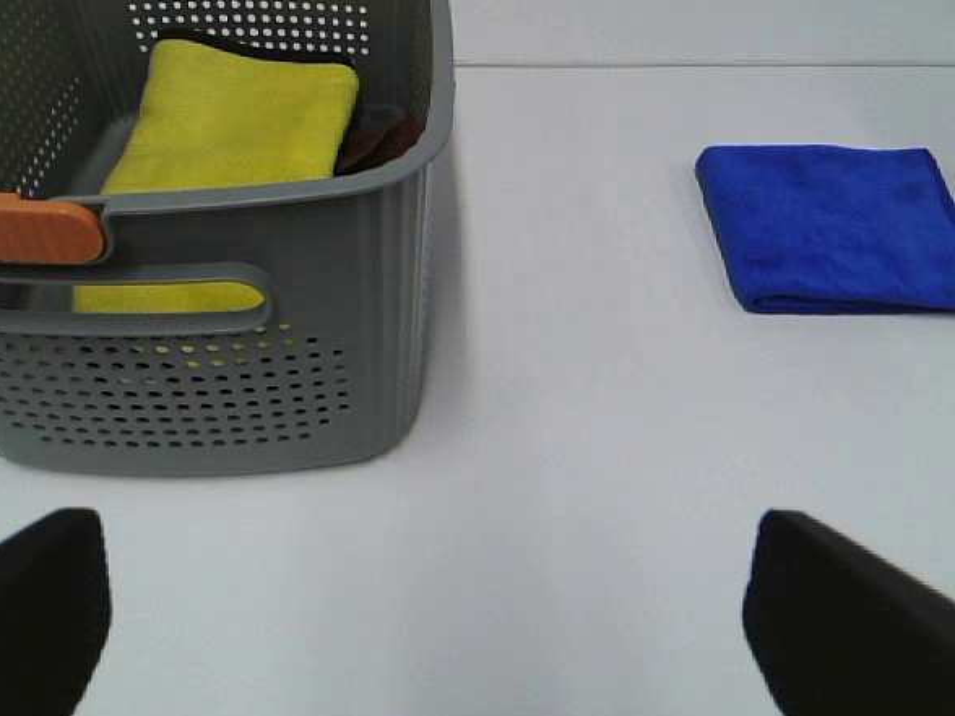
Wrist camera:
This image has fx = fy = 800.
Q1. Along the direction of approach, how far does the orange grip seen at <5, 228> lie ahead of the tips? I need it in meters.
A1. 0.151

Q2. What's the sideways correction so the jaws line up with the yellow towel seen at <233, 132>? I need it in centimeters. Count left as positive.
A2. +12.1

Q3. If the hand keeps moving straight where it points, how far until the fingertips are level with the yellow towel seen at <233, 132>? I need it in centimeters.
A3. 43.2

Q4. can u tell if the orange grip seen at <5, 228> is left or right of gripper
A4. left

